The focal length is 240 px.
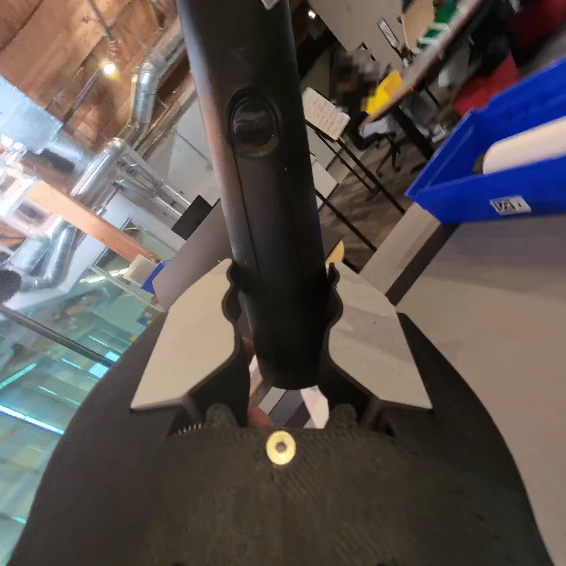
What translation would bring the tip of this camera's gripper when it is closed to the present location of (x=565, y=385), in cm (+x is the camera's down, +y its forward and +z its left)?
(10.2, 7.1, -25.3)

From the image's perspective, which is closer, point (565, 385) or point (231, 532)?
point (231, 532)

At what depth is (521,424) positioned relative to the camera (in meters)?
0.221

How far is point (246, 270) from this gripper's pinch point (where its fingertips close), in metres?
0.035

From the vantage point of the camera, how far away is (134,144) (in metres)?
2.999

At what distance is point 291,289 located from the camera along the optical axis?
110mm

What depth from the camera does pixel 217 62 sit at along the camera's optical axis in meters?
0.088

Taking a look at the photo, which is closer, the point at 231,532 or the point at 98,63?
the point at 231,532

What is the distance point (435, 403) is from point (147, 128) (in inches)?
155.47

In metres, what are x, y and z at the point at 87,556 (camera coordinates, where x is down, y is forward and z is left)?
(0.042, 0.037, 0.030)

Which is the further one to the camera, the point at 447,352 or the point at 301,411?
the point at 301,411

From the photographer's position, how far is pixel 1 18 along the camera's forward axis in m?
1.887

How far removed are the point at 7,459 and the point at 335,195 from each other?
24.027 feet

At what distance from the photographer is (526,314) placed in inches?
10.66

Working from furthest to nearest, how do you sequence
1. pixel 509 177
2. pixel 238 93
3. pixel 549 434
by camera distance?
pixel 509 177 → pixel 549 434 → pixel 238 93

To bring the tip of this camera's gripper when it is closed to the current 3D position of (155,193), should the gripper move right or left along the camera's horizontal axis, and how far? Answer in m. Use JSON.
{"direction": "left", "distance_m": 2.132}

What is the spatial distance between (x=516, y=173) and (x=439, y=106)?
3836 mm

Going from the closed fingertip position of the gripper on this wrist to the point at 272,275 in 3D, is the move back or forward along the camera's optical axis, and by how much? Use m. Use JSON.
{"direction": "back", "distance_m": 0.034}

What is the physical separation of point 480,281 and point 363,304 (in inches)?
13.80

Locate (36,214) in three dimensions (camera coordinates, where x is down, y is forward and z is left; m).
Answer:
(-0.753, 2.621, 2.725)

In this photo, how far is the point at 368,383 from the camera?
0.065m

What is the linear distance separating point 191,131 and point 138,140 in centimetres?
133.0

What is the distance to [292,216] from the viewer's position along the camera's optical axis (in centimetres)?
10.3

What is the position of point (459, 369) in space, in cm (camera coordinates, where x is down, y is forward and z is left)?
(10.6, 29.1, -21.6)

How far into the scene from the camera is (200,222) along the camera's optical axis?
1.697 metres

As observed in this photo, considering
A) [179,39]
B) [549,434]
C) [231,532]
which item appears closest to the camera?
[231,532]

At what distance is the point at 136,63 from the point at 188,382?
15.687 feet
